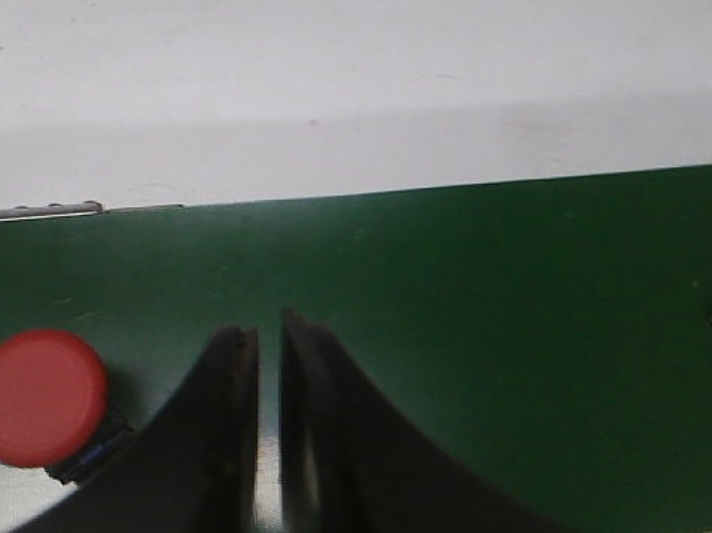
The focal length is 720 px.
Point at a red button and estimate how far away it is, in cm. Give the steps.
Location: (37, 394)
Edge pixels: (37, 330), (37, 465)
Apparent size = 465 - 330 = 135 px
Physical size ≈ 4.0 cm
Depth = focal length · physical size / apparent size = 720 · 4.0 / 135 = 21.3 cm
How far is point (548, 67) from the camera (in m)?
0.420
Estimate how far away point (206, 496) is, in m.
0.068
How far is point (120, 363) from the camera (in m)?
0.282
